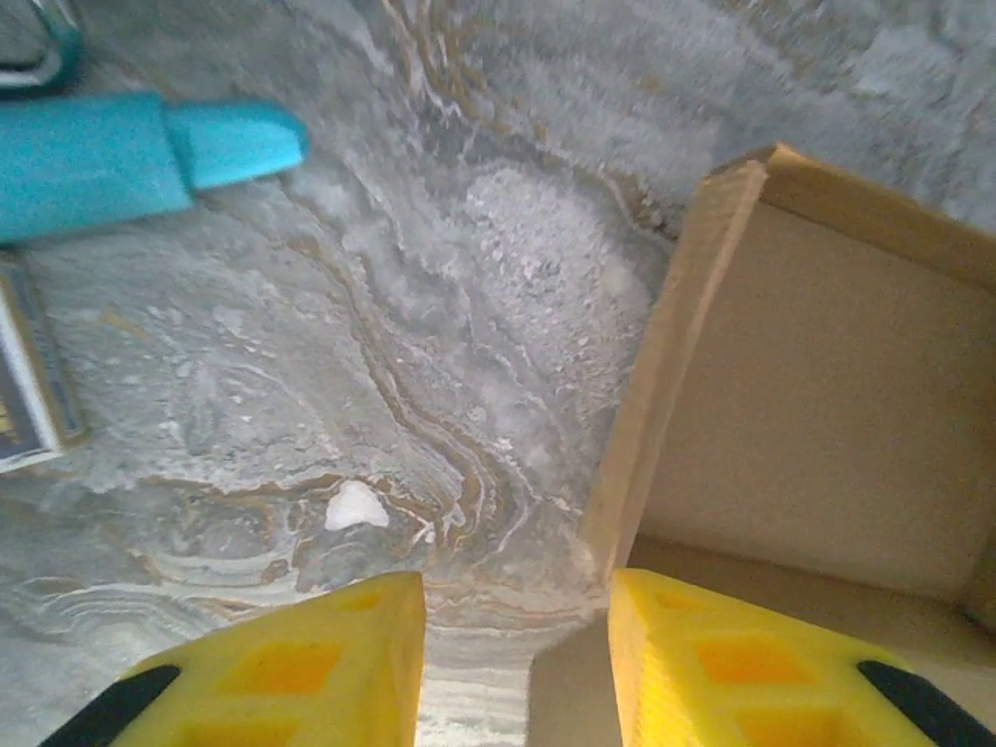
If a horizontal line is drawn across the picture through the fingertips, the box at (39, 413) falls above it.
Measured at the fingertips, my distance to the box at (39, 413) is 0.153 m.
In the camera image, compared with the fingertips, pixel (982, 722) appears lower.
